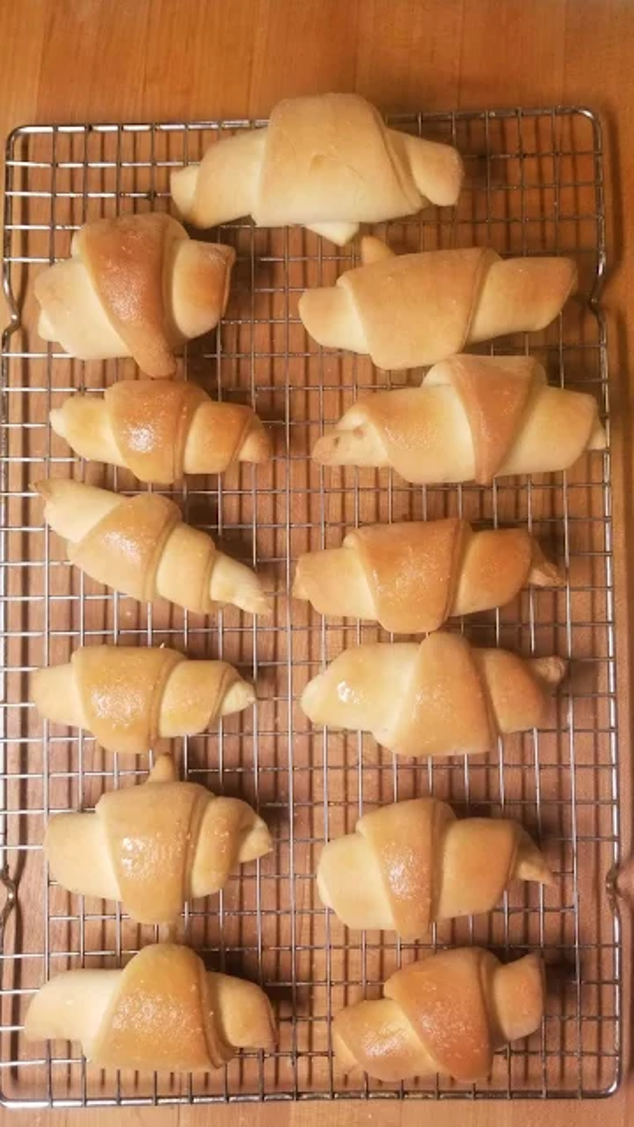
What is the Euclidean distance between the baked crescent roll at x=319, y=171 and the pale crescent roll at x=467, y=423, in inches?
My estimate is 4.8 inches.
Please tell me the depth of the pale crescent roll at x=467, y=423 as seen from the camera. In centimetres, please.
I'd say 64.6 centimetres.
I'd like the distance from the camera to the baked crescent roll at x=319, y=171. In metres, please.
Approximately 0.658 metres.
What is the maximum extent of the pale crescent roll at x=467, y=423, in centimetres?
11.6 centimetres, roughly.
